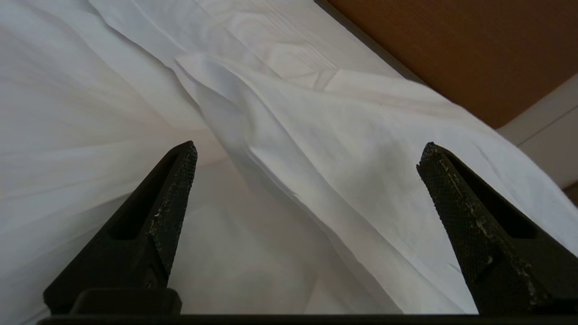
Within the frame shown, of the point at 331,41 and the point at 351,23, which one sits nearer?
the point at 331,41

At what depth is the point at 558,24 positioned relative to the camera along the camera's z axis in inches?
18.62

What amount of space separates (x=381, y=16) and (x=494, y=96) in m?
0.272

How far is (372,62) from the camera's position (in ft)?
1.795

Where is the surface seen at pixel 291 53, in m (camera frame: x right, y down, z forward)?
(0.001, -0.143, 0.382)

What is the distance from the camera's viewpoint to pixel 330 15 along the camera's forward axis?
23.72 inches

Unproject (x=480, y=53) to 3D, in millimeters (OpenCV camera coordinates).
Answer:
(355, -206, 545)

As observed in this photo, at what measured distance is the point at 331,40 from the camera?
49.1 cm

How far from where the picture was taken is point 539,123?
56.8cm

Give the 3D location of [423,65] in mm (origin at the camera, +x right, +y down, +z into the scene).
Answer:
(274, -200, 601)

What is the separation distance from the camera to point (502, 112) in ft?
1.896

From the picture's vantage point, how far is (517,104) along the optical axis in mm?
560

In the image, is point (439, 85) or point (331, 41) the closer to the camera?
point (331, 41)

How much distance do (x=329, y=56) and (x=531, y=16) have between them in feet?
1.154

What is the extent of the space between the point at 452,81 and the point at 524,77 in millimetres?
117

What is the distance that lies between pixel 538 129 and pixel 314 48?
1.597 ft

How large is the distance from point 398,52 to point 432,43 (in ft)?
0.213

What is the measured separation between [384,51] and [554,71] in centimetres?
29.5

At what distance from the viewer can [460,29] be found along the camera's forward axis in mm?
539

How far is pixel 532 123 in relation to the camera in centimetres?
57.4
